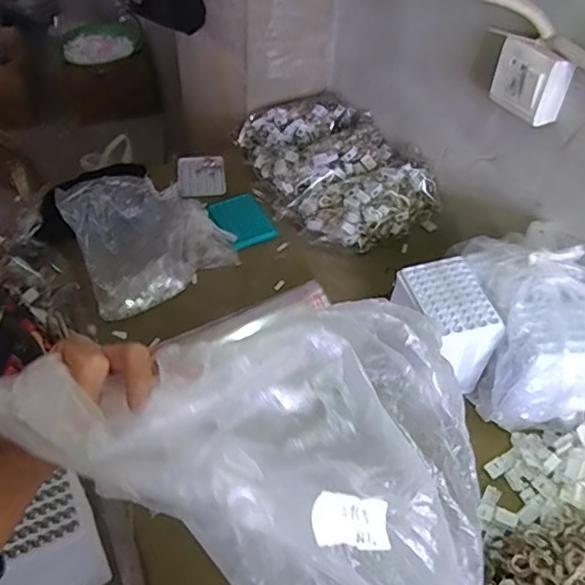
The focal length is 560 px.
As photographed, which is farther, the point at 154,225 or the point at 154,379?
the point at 154,225

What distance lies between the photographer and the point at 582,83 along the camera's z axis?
68.5 centimetres

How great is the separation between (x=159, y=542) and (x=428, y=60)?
82.2cm

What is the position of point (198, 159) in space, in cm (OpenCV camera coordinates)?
(-19.5, -27.4, 115.7)

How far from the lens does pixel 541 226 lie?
2.618 ft

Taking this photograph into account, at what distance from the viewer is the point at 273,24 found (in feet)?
3.466

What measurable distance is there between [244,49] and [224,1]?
10.3 cm

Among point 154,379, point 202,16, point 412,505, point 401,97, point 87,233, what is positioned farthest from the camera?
point 202,16

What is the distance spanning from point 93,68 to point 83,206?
1962 millimetres

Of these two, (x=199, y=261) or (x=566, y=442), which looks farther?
(x=199, y=261)

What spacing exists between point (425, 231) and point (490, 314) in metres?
0.369

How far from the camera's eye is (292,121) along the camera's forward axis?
111.7 centimetres

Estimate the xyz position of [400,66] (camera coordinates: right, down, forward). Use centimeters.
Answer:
(19.5, -40.6, 100.7)

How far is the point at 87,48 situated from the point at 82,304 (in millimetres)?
1938

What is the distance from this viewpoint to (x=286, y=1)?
104.0cm

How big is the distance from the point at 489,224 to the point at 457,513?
0.567m

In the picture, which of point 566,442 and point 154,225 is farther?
point 154,225

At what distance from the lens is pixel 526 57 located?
0.697 meters

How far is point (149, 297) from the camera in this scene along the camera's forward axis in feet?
2.907

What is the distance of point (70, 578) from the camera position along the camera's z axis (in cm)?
61.9

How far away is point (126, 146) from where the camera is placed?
128.7 centimetres

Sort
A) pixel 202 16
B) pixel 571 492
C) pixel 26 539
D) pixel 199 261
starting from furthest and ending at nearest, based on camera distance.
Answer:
pixel 202 16, pixel 199 261, pixel 571 492, pixel 26 539

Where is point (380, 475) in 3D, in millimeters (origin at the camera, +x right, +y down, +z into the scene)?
(58, 122, 372)
